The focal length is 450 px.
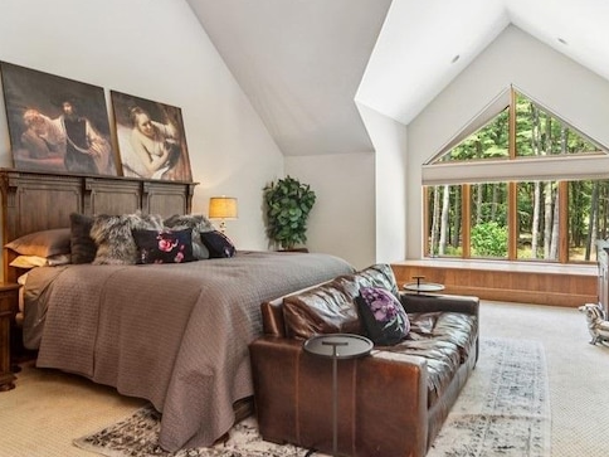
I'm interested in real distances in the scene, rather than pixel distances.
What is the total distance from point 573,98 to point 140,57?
5.38m

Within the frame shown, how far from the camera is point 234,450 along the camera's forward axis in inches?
87.6

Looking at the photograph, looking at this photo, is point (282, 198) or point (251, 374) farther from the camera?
point (282, 198)

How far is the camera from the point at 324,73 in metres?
5.28

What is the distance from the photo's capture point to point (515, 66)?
611cm

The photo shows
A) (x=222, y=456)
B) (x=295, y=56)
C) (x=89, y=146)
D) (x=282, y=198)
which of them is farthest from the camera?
(x=282, y=198)

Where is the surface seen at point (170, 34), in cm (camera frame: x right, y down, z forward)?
(-148, -215, 503)

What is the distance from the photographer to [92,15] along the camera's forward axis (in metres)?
4.25

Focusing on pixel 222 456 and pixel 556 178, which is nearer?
pixel 222 456

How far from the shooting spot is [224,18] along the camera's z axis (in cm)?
519

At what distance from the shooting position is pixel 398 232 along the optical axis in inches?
268

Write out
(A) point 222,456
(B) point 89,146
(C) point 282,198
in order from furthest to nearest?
(C) point 282,198 > (B) point 89,146 > (A) point 222,456

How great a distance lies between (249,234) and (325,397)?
4.24 meters

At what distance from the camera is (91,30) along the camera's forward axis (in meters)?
4.25

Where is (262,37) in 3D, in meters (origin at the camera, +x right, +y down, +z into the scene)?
(-0.48, -2.21, 5.17)

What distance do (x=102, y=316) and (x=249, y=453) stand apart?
129 centimetres

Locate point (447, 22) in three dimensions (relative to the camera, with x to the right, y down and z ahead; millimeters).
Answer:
(1639, -2366, 5018)

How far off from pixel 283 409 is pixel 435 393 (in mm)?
747

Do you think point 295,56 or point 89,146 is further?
point 295,56

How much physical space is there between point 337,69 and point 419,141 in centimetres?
230

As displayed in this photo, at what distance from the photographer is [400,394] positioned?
1910mm

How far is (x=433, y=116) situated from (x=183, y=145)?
3.81m

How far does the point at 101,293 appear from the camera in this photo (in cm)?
288
